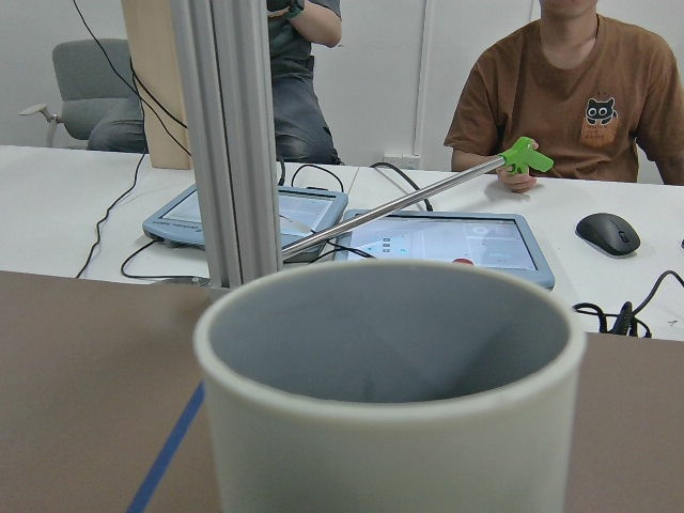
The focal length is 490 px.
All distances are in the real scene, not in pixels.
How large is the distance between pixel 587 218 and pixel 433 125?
1544 mm

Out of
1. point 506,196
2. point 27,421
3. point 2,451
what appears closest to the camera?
point 2,451

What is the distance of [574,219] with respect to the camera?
886 mm

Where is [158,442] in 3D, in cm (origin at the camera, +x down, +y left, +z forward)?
(12.8, 12.6, 33.6)

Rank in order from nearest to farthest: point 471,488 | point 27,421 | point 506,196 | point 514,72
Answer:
point 471,488 → point 27,421 → point 506,196 → point 514,72

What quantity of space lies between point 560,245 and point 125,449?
27.66 inches

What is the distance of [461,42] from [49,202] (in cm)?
175.0

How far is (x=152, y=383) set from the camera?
385 millimetres

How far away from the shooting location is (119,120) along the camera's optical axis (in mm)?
1245

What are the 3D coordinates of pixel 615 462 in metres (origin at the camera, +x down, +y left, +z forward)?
(0.136, -0.178, 0.323)

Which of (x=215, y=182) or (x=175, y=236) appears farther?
(x=175, y=236)

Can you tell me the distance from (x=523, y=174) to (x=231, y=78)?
737 mm

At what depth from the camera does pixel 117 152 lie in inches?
47.67

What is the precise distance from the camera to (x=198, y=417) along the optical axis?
355 mm

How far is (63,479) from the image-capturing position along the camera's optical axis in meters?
0.31

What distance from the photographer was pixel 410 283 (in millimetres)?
159

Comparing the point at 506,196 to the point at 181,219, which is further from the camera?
the point at 506,196

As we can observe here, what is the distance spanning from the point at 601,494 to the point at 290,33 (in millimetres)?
1360

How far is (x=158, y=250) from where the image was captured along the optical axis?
0.79 m

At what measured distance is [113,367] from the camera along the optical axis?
15.79 inches

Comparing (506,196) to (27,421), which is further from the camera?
(506,196)

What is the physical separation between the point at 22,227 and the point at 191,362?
64.4cm

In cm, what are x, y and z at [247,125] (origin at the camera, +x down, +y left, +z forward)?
(-9.9, 7.3, 37.7)
